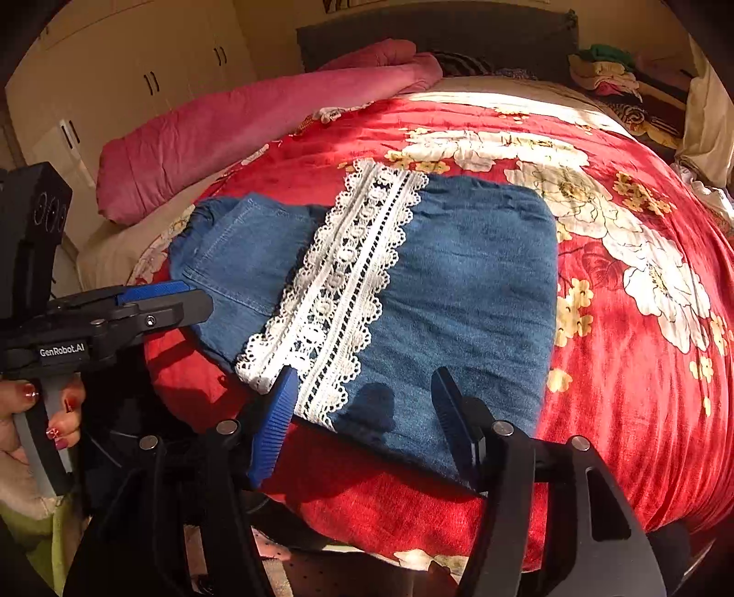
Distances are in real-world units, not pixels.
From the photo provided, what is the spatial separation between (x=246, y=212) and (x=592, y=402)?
0.991 feet

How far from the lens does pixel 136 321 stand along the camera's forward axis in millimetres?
101

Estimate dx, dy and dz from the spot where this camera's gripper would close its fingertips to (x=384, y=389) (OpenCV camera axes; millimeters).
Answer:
(9, 10, 16)

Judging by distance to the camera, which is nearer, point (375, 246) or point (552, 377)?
point (552, 377)

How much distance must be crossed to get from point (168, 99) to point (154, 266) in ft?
7.680

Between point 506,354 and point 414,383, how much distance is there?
53 millimetres

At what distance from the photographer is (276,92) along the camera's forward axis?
56.6 cm

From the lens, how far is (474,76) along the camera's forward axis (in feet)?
3.558

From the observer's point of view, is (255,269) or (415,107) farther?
(415,107)

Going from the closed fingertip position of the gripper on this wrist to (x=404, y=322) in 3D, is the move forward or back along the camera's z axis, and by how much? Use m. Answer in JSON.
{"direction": "forward", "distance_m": 0.032}

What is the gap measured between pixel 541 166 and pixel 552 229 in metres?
0.181

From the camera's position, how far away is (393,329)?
161 millimetres

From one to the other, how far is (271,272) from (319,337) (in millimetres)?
86

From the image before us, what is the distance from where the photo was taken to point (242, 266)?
0.723ft

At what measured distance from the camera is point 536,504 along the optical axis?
0.101m

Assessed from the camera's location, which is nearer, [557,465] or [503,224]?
[557,465]

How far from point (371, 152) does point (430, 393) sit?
0.346 m

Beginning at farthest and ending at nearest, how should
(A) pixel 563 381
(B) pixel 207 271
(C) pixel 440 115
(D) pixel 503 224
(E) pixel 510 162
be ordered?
(C) pixel 440 115 > (E) pixel 510 162 > (B) pixel 207 271 > (D) pixel 503 224 > (A) pixel 563 381

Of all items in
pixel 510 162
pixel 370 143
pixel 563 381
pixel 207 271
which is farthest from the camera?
pixel 370 143

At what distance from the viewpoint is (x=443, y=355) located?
0.481 feet

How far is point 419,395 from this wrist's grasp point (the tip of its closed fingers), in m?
0.032

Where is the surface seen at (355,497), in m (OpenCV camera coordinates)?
(-0.005, 0.112, 0.135)

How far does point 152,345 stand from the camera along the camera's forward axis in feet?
0.789

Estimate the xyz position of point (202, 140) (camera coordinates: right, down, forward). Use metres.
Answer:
(-0.394, -0.392, 0.518)

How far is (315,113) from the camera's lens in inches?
22.19

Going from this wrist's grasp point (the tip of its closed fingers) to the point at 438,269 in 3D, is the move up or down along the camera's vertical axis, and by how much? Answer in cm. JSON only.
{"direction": "up", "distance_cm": 5.7}

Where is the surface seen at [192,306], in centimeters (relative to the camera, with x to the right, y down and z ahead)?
(-9.3, 0.2, 13.2)
